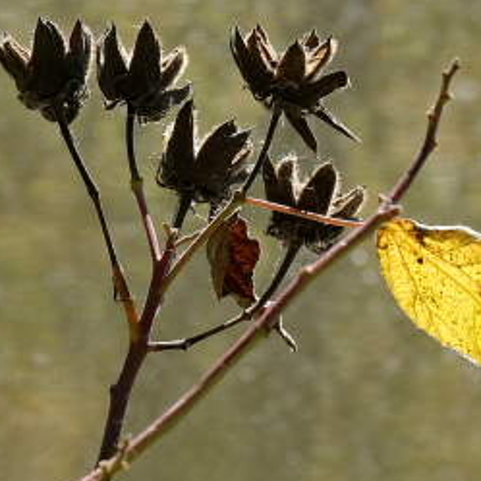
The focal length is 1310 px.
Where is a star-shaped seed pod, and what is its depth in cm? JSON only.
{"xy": [290, 78], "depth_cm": 27.0}
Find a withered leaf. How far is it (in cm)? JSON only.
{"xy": [234, 261], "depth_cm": 29.1}
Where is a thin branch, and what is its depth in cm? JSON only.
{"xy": [101, 219], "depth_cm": 27.0}
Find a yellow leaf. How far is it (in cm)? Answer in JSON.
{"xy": [466, 300], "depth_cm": 27.1}
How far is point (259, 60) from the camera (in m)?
0.27
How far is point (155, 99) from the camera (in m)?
0.28
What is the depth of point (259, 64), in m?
0.27
